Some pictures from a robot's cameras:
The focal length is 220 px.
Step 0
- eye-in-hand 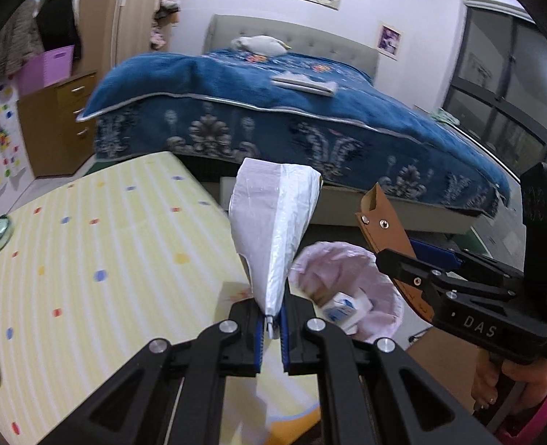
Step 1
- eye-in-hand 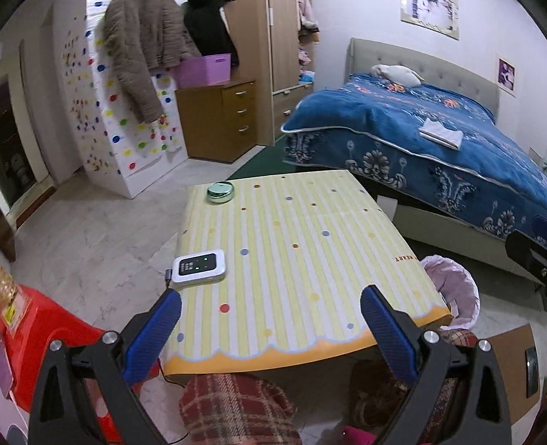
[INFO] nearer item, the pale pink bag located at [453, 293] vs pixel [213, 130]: pale pink bag located at [453, 293]
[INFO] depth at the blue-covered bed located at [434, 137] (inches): 21.3
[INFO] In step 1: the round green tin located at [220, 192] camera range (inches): 20.5
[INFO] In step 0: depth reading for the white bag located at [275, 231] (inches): 4.0
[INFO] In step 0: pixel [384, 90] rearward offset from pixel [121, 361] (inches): 82.3
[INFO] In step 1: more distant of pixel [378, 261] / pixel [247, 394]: pixel [378, 261]
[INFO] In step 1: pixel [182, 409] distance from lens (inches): 8.1
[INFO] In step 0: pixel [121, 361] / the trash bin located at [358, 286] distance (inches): 21.3
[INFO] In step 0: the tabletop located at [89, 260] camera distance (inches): 7.5
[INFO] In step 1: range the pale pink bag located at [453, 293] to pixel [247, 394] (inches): 27.8
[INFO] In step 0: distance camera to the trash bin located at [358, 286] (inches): 21.2
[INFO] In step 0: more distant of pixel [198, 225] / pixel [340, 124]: pixel [340, 124]
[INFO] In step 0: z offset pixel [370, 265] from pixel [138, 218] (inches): 9.6
